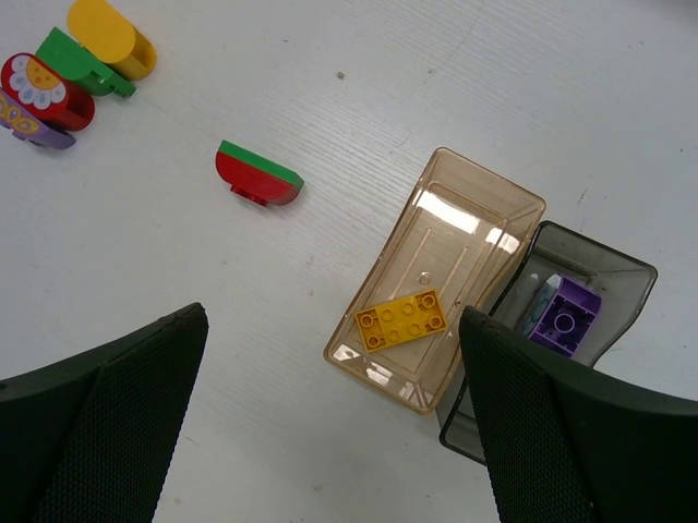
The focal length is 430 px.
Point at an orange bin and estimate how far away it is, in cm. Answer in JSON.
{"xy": [464, 223], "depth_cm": 34.0}
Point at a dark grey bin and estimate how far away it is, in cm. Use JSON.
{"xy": [616, 272], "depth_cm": 30.1}
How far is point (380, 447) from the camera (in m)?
0.341
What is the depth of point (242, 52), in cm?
35.8
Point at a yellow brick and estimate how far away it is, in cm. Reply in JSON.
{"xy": [401, 319], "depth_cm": 32.0}
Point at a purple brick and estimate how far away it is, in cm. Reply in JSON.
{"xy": [567, 316], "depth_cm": 29.1}
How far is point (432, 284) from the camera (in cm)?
34.0
